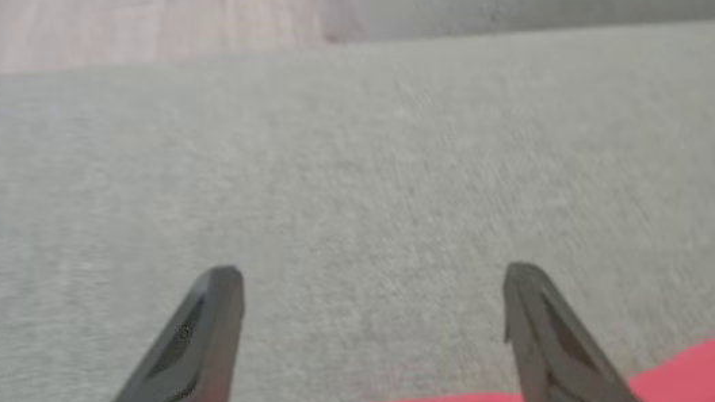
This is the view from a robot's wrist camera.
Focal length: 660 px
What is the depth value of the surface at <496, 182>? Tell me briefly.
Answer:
The z-distance from the camera to the surface at <496, 182> is 9 in.
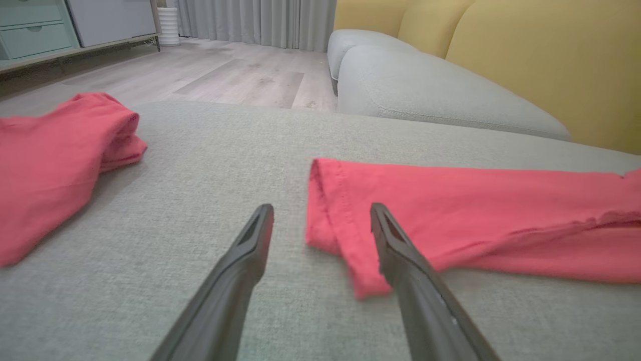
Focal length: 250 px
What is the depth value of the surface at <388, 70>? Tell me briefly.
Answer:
The z-distance from the camera to the surface at <388, 70> is 32 in.
